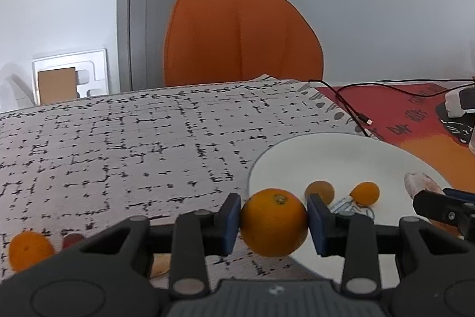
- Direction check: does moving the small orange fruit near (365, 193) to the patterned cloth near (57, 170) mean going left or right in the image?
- left
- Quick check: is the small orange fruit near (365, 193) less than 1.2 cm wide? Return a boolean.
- false
